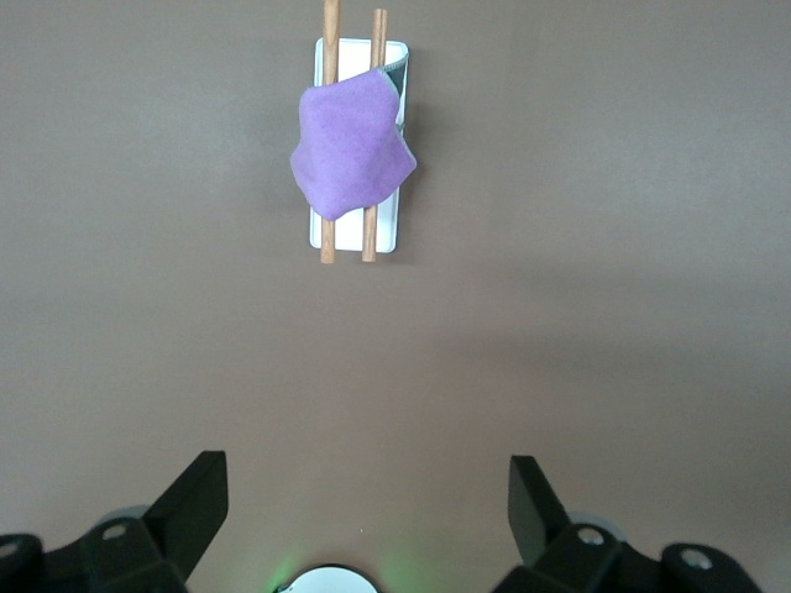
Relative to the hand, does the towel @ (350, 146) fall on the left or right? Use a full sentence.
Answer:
To line up with the towel @ (350, 146), the gripper must shift left.
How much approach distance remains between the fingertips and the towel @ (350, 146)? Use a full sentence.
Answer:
Along the tool axis, the towel @ (350, 146) sits beyond the tool tip by 29.5 cm.
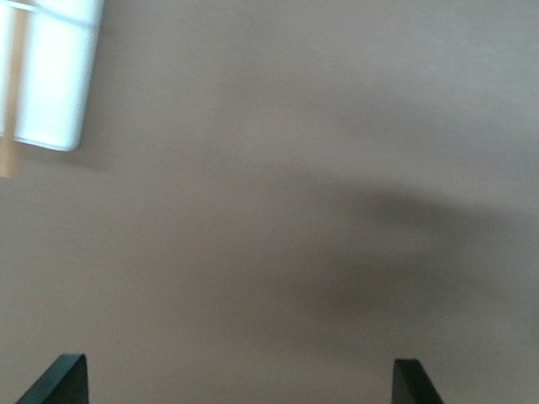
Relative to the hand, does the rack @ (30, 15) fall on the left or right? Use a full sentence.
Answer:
To line up with the rack @ (30, 15), the gripper must shift left.
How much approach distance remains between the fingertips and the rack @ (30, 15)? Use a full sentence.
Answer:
Along the tool axis, the rack @ (30, 15) sits beyond the tool tip by 19.1 cm.
